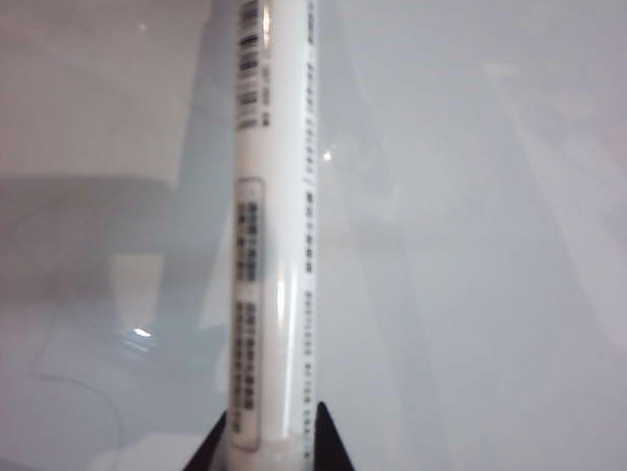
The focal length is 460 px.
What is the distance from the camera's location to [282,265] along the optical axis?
80 mm

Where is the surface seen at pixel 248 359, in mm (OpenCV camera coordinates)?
(-11, 21, 78)

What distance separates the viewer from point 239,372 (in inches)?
3.07

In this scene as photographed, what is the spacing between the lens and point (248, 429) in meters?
0.08

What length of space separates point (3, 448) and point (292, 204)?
293 millimetres

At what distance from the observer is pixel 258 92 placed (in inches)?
3.33

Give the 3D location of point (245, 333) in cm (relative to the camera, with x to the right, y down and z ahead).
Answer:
(-1.1, 1.6, 7.8)

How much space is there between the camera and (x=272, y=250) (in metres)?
0.08

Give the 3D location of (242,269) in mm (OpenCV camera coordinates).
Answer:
(-12, 6, 79)

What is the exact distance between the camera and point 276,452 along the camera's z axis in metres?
0.08

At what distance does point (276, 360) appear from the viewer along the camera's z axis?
0.08 meters

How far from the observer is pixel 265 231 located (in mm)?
79

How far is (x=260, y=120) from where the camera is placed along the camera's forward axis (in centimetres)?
8.3

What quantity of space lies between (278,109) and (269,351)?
4.3cm
